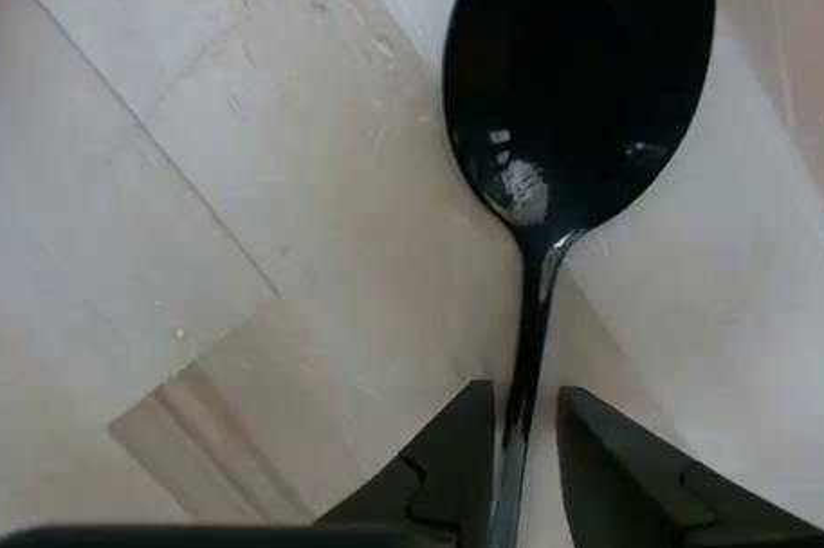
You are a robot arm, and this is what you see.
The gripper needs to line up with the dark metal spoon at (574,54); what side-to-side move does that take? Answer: 0.5 centimetres to the right
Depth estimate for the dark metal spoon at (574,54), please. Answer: About 9.2 centimetres
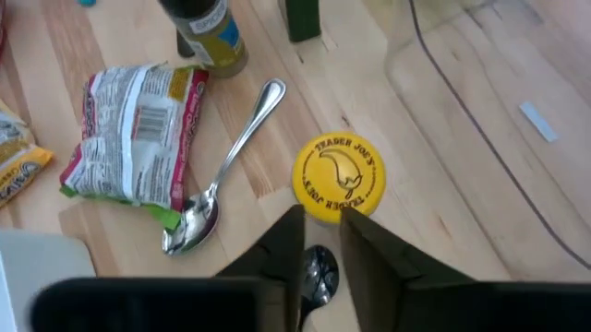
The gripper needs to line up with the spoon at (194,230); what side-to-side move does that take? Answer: 9.4 centimetres to the left
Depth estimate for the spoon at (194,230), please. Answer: About 24.4 centimetres
